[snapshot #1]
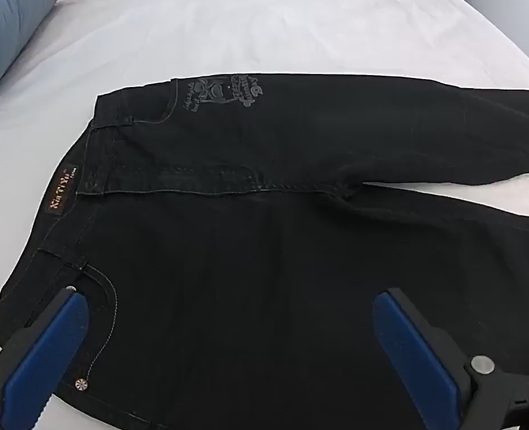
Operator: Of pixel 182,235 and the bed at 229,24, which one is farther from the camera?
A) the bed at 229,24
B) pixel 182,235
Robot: A) the bed at 229,24
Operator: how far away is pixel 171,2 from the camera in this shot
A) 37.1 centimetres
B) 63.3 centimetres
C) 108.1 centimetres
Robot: B) 63.3 centimetres
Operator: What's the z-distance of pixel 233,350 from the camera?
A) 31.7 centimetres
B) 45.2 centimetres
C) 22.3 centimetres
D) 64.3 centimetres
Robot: C) 22.3 centimetres
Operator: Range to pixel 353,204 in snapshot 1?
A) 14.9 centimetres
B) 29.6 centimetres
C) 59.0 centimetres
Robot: B) 29.6 centimetres
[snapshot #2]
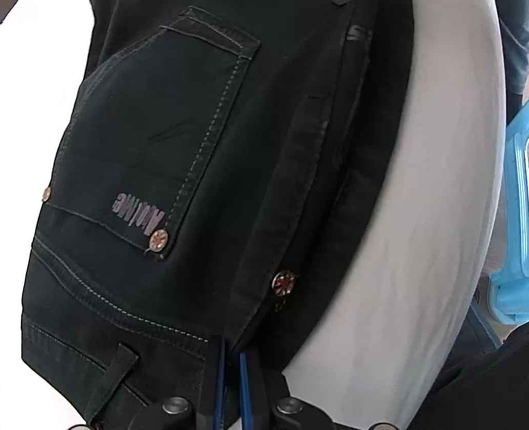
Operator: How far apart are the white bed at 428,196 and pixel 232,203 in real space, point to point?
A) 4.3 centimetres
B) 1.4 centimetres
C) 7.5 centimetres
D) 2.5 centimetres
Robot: C) 7.5 centimetres
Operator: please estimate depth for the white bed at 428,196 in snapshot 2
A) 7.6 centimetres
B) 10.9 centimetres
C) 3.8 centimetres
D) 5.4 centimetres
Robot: B) 10.9 centimetres
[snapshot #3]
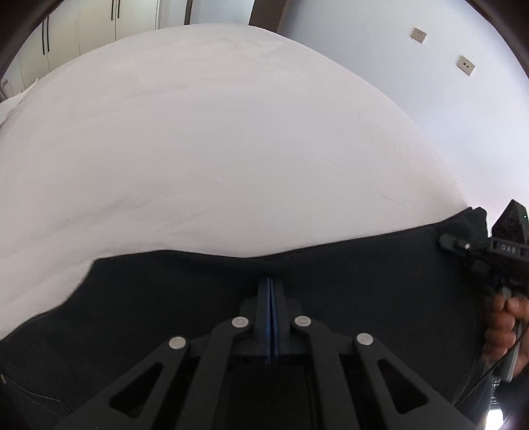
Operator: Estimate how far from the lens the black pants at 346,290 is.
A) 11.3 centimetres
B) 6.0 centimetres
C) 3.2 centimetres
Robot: A) 11.3 centimetres
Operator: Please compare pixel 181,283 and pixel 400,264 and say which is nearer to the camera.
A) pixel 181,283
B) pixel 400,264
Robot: A) pixel 181,283
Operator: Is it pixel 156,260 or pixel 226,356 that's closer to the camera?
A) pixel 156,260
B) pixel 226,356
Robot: B) pixel 226,356
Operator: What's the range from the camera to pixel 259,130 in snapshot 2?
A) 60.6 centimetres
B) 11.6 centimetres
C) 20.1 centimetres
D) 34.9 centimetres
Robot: B) 11.6 centimetres
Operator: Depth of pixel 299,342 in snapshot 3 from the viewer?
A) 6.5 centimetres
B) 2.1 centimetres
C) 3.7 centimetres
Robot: A) 6.5 centimetres
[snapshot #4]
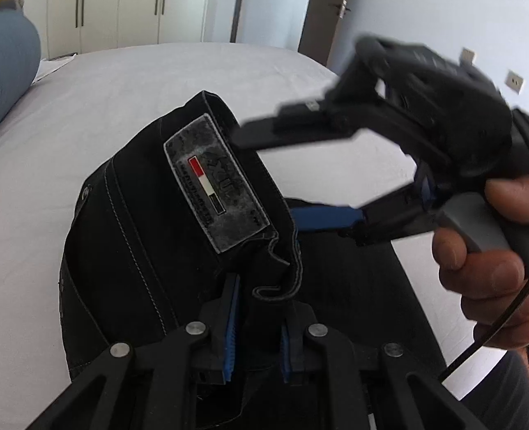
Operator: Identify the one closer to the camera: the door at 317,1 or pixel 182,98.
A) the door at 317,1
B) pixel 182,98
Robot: B) pixel 182,98
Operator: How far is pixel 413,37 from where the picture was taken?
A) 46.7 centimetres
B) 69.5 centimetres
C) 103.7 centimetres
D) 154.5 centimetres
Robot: C) 103.7 centimetres
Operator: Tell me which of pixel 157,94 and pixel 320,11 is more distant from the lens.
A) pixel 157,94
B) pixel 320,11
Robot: B) pixel 320,11
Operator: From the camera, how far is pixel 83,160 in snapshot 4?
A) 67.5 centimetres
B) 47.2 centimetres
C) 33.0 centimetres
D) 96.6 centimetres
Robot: C) 33.0 centimetres
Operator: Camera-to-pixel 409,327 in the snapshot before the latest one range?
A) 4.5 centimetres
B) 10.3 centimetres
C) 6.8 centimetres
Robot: B) 10.3 centimetres
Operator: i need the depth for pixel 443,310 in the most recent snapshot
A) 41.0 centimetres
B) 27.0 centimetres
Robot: B) 27.0 centimetres
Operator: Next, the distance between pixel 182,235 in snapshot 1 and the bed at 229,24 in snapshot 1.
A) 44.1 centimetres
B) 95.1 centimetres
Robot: A) 44.1 centimetres
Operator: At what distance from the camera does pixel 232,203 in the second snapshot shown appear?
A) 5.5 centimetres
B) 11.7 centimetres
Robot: B) 11.7 centimetres
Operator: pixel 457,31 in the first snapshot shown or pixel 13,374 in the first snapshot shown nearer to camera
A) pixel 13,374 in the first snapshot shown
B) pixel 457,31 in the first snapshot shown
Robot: A) pixel 13,374 in the first snapshot shown
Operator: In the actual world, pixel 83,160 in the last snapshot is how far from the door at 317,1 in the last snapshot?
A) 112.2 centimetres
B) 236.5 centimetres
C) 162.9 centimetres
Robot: B) 236.5 centimetres
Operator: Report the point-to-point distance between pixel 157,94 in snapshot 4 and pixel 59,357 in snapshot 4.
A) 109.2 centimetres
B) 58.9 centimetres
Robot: B) 58.9 centimetres
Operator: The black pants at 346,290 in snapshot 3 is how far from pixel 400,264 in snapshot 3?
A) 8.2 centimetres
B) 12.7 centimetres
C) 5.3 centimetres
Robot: C) 5.3 centimetres
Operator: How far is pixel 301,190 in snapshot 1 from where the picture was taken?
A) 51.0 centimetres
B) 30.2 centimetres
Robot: B) 30.2 centimetres
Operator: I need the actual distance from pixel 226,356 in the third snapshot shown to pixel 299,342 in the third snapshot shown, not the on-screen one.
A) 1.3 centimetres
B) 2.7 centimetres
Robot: B) 2.7 centimetres
